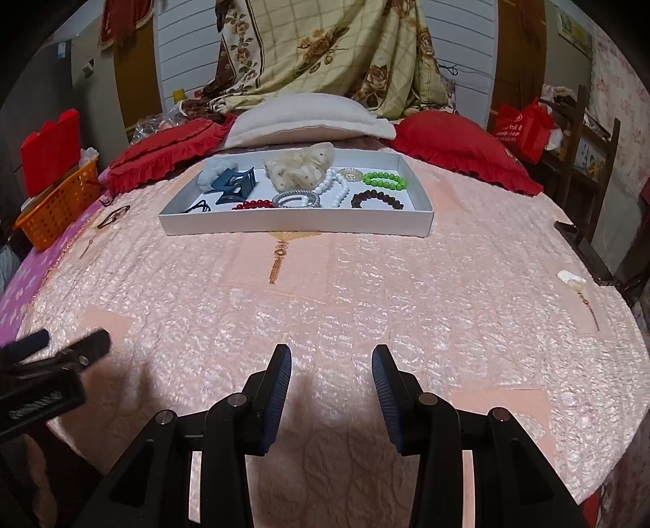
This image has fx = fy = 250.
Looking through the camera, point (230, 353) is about 17.2 centimetres away.
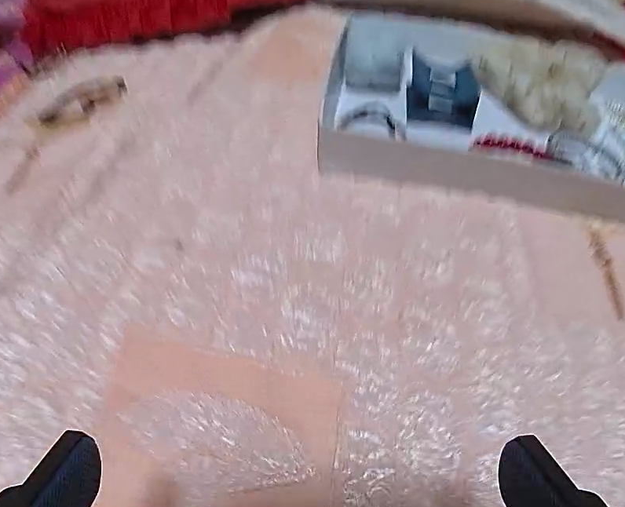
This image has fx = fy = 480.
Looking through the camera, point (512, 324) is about 20.8 centimetres away.
